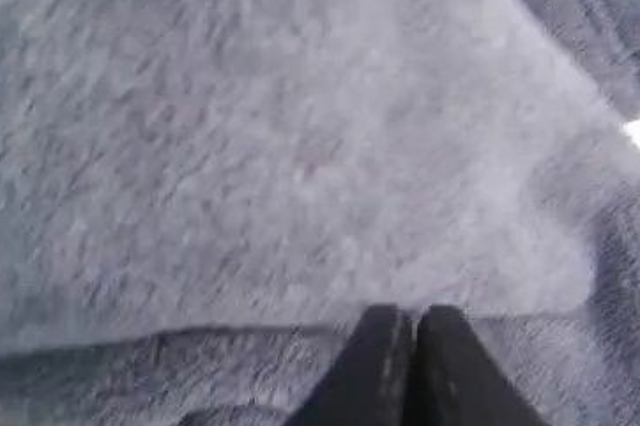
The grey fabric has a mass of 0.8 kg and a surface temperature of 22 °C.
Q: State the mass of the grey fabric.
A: The grey fabric has a mass of 0.8 kg.
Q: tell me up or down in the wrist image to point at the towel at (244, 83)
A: up
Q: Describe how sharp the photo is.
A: Blurry and low in detail
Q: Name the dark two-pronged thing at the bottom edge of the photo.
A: Gripper fingers
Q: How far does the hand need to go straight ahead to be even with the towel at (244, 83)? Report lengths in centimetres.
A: 3.9
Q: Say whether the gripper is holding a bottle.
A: No, there is no bottle in the gripper.
